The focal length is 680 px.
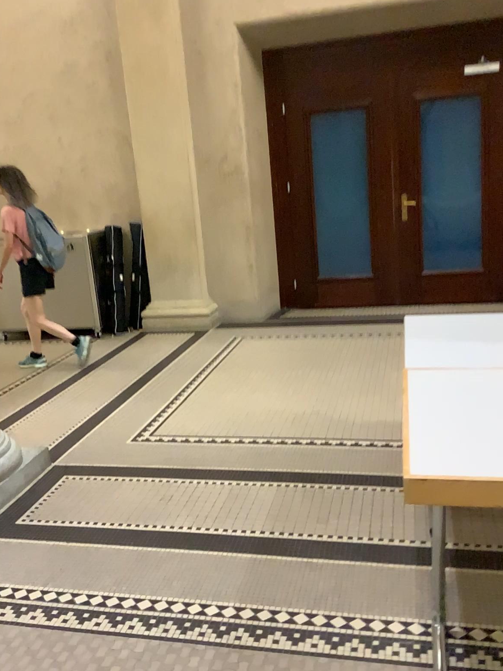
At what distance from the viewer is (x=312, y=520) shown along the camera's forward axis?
2.93m

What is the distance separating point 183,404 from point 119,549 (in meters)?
1.76

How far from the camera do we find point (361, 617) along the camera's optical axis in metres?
2.31

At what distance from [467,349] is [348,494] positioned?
0.93 meters

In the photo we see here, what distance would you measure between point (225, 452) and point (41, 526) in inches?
42.6

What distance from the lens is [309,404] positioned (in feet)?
14.3

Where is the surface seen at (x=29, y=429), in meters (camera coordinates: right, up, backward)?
(-1.37, -0.58, -4.19)

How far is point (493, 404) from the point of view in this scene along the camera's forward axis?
6.71 feet

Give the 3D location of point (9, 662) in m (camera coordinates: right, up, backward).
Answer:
(-0.78, -1.05, -2.20)

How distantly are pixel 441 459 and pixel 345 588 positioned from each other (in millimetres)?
938

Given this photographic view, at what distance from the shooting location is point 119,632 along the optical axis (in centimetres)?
231

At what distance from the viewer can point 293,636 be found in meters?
2.24

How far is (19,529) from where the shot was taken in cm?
301

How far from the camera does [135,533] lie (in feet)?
9.60

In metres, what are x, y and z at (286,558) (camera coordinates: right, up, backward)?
(0.14, -0.86, -2.65)

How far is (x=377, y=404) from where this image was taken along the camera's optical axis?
13.9 feet
